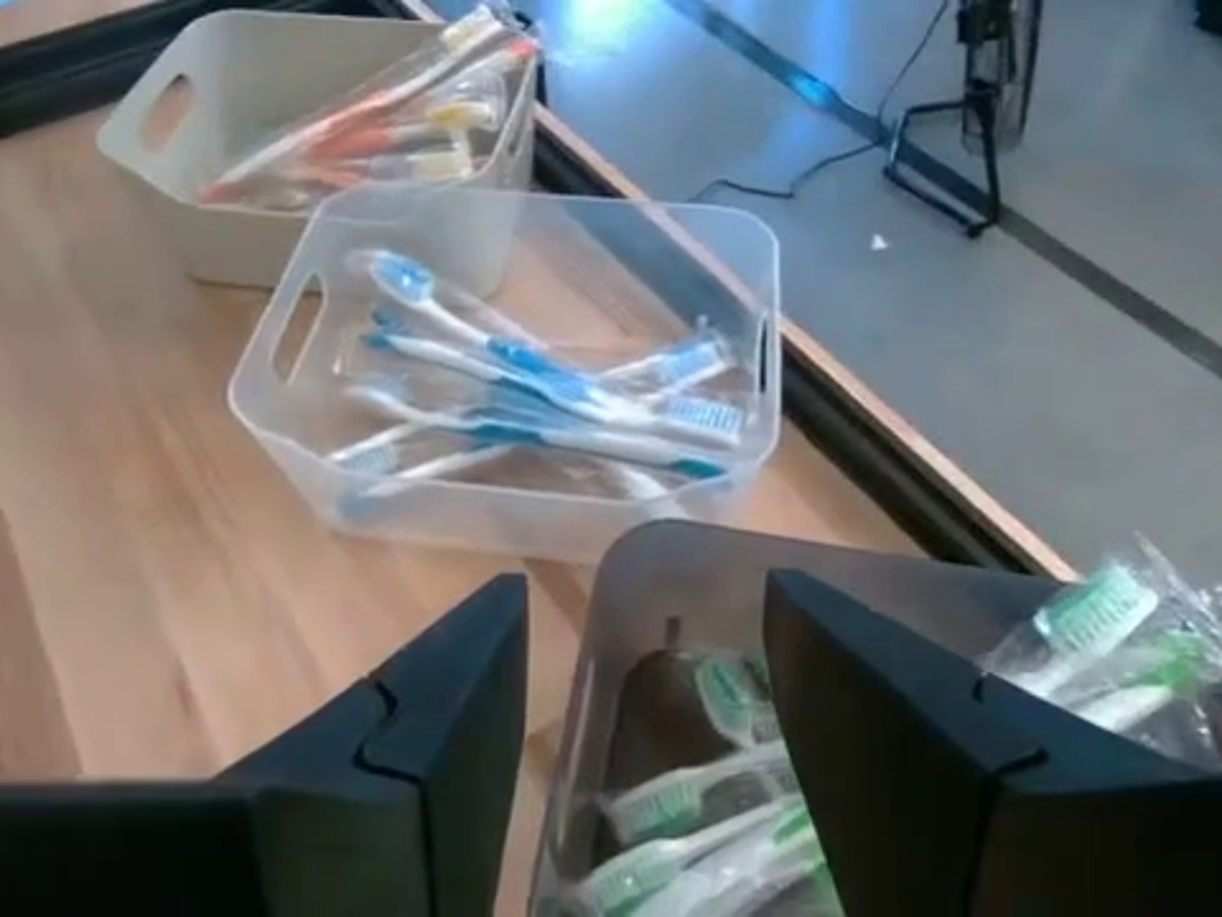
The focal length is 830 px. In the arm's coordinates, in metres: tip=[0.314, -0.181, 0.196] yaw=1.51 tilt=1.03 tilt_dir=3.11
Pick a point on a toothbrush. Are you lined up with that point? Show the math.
Toothbrush: pixel (658, 811)
Spot straight below the gripper: (649, 859)
Offset right in the picture ~ 0.004 m
Offset up in the picture ~ 0.021 m
Picture right, in the arm's axes = (cos(yaw), sin(yaw)) = (cos(1.51), sin(1.51)) = (0.061, 0.998)
Picture up, in the arm's axes = (-sin(yaw), cos(yaw)) = (-0.998, 0.061)
Move = offset right * picture right + offset up * picture up = 0.004 * (0.061, 0.998) + 0.021 * (-0.998, 0.061) = (-0.021, 0.005) m
Goal = tip + move = (0.314, -0.181) + (-0.021, 0.005) = (0.293, -0.176) m
Distance to move = sqrt((-0.021)**2 + 0.005**2) = 0.022 m
Lined up (within 0.02 m)? 0.022 >= 0.02, so no
